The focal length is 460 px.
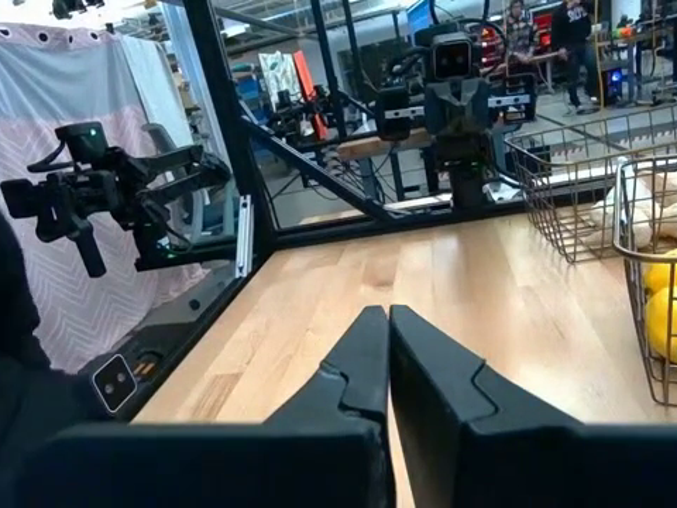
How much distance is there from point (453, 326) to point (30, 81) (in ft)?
9.053

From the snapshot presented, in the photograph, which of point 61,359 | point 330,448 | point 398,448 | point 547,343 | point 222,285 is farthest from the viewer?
point 61,359

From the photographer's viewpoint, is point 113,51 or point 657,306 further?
point 113,51

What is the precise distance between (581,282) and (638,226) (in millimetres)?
115

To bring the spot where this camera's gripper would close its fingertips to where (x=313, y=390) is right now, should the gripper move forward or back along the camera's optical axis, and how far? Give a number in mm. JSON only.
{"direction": "back", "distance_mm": 41}

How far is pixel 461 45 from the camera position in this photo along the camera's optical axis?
1.781 ft

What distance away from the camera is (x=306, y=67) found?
379.7cm

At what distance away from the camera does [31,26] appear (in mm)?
2459

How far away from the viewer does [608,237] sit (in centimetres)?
54.7

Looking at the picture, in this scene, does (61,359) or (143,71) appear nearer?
(61,359)

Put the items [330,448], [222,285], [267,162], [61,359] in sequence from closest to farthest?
[330,448], [222,285], [267,162], [61,359]

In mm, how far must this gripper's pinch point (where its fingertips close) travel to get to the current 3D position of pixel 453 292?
420

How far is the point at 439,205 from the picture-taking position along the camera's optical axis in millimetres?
774

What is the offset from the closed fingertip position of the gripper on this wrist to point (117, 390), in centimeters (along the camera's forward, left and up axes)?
(31.0, 21.3, -10.6)

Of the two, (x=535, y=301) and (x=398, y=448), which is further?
(x=535, y=301)

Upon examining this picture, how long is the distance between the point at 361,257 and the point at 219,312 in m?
0.218

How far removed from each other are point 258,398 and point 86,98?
115.83 inches

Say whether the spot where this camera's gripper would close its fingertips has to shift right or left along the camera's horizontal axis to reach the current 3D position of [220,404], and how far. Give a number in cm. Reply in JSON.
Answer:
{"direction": "left", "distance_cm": 11.6}

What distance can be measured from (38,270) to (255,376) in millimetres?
2339

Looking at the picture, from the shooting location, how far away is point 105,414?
0.405m

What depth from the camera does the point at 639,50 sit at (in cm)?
376.2

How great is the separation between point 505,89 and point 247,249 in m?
0.438

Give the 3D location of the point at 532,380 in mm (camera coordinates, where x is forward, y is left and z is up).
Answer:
(347, -147, -96)

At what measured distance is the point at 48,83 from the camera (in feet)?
8.171

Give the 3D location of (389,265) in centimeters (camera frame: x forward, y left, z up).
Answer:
(62.8, -7.0, -1.6)

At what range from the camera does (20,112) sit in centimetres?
228.4

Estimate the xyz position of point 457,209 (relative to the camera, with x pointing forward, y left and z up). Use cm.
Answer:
(72.8, -18.9, 7.0)
